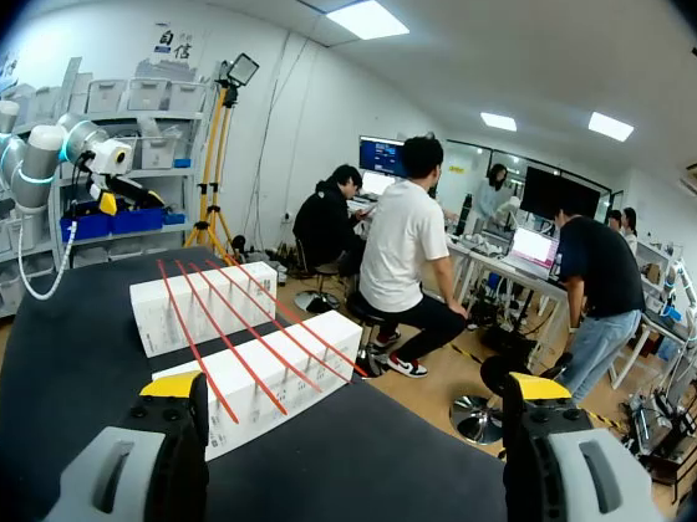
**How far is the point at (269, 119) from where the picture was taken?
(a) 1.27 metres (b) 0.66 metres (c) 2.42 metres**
(c)

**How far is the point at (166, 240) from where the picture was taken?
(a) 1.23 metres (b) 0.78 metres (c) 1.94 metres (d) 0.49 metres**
(c)

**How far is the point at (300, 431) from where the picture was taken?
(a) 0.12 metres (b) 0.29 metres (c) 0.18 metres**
(b)

